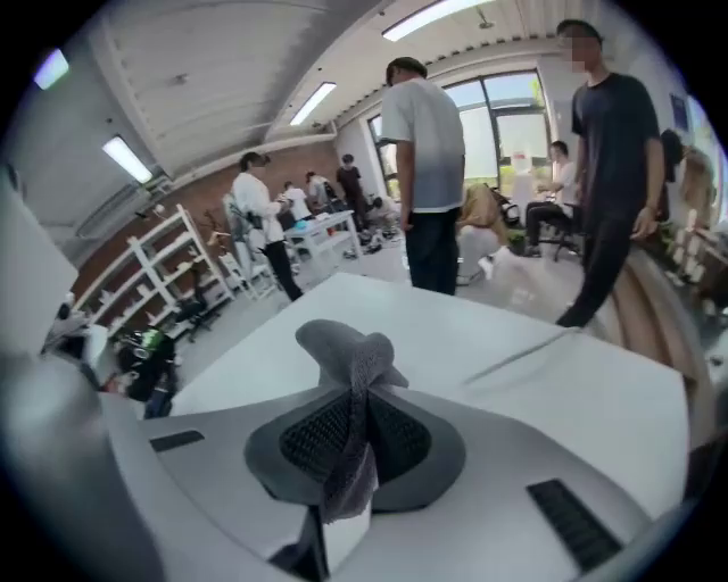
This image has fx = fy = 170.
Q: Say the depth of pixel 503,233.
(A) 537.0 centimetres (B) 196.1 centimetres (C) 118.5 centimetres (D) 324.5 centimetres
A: C
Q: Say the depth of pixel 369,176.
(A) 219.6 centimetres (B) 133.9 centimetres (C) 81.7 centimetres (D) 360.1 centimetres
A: D
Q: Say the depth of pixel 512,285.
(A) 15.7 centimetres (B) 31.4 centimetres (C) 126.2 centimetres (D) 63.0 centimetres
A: C
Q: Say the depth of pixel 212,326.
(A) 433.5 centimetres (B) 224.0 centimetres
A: B
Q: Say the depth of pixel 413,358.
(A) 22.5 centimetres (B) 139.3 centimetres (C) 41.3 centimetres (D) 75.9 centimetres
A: A
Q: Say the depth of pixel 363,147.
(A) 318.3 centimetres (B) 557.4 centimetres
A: A
